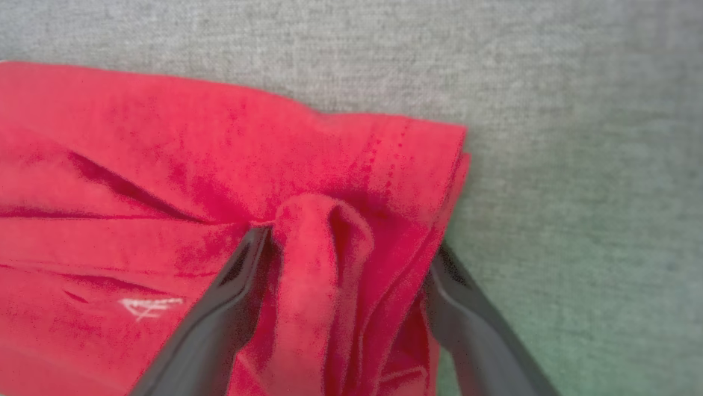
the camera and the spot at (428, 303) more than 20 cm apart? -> no
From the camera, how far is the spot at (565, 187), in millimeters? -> From where the picture was taken, the spot at (565, 187) is about 83 mm away.
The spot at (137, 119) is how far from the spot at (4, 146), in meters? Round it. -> The actual distance between the spot at (4, 146) and the spot at (137, 119) is close to 0.07 m.
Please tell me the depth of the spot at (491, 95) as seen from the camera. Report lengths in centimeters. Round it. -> In camera coordinates, the spot at (491, 95) has a depth of 9 cm.
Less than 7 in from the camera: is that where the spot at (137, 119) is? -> yes
